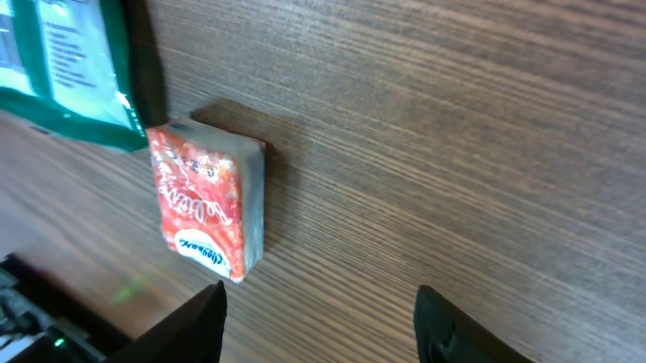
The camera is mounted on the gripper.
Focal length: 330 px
**Give the up/down error between the gripper's forward axis and the green pack, measured in the wrist camera view. Measure in metres. Format: JSON Use signs: + is down.**
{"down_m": -0.042}

**If I wanted my jaws lined up with the green pack, how far would I slide sideways, in metres? Format: JSON Positive means right.**
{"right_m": -0.142}

**How far ahead of the fingertips is the green pack, measured along the gripper's pointing direction, in metres? Format: JSON**
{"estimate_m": 0.112}

